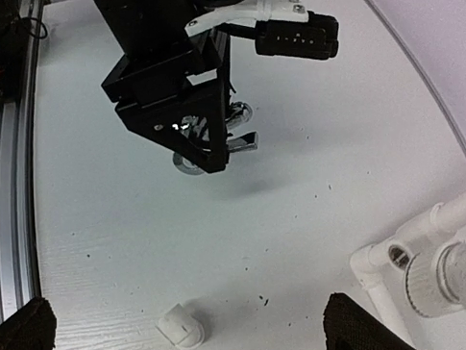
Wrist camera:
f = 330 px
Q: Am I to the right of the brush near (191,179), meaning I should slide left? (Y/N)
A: No brush in view, so I can't say.
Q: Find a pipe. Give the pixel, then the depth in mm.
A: (447,255), 120 mm
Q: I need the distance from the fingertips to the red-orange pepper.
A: The camera can't see the red-orange pepper from here.
